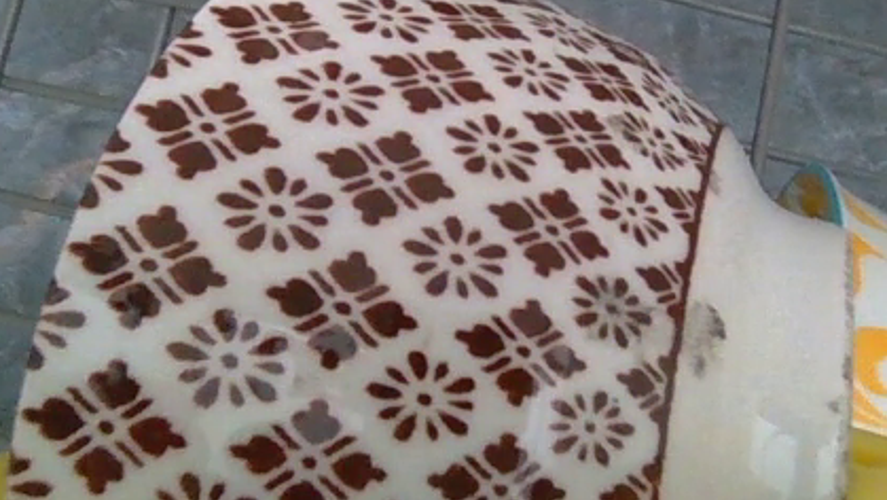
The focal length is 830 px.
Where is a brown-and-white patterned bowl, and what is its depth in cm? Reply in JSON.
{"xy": [439, 348], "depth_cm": 6.4}
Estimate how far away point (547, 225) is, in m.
0.070
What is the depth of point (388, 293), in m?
0.065
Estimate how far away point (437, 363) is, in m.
0.064
